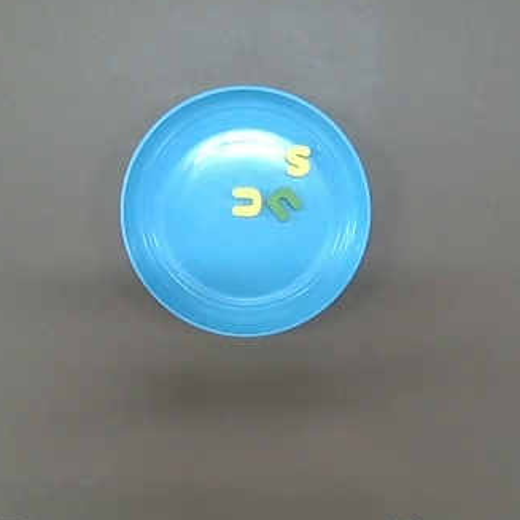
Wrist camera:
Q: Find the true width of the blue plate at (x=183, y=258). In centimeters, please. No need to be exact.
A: 20 cm
